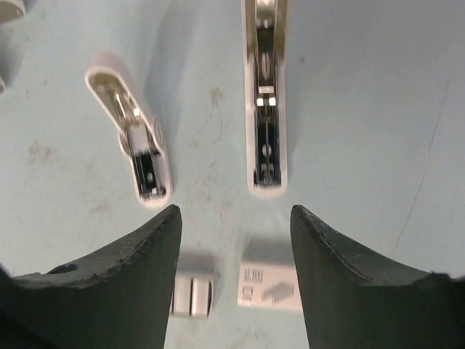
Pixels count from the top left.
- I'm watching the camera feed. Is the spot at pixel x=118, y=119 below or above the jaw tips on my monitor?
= Above.
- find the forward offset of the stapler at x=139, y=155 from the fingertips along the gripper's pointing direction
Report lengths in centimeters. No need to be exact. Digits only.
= 7
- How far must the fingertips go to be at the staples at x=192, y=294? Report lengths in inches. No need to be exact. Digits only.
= 4
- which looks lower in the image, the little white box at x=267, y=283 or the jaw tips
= The little white box at x=267, y=283.
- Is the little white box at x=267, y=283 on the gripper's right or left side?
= right
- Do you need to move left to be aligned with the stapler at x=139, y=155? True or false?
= True.
